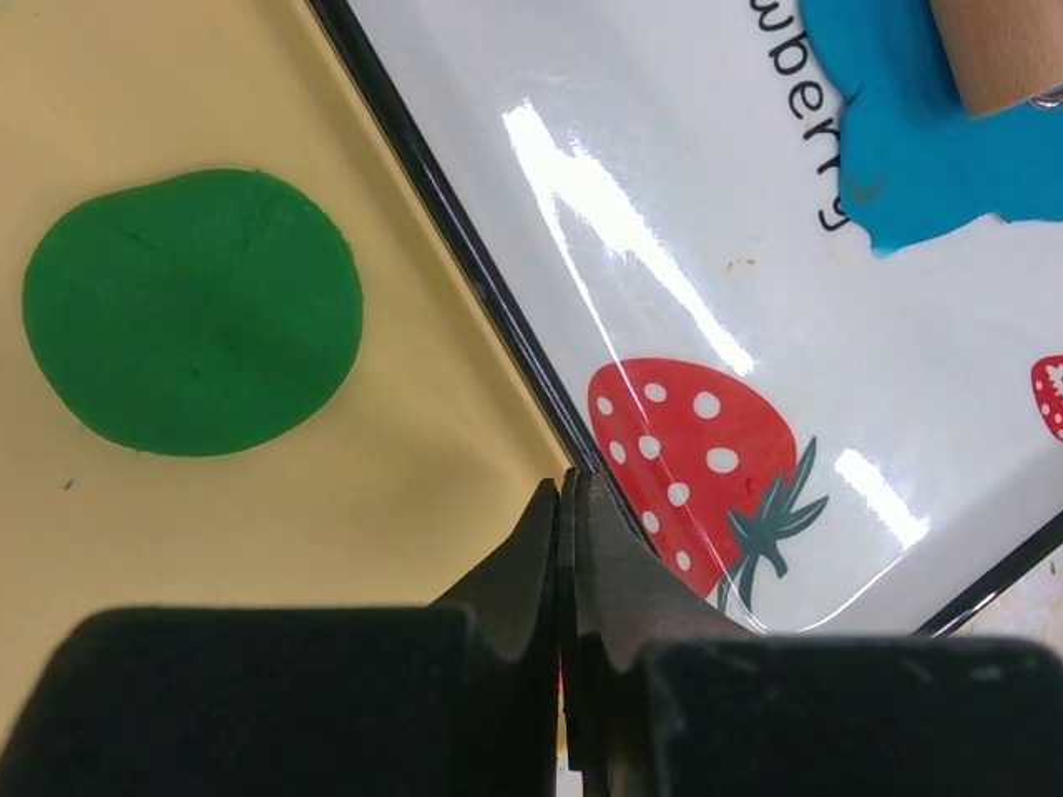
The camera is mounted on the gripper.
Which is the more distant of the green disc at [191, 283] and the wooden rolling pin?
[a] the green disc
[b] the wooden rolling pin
[b] the wooden rolling pin

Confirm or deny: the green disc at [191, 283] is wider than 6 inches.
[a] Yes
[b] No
[b] No

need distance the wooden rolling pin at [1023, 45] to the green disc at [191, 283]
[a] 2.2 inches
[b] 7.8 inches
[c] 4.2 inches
[b] 7.8 inches

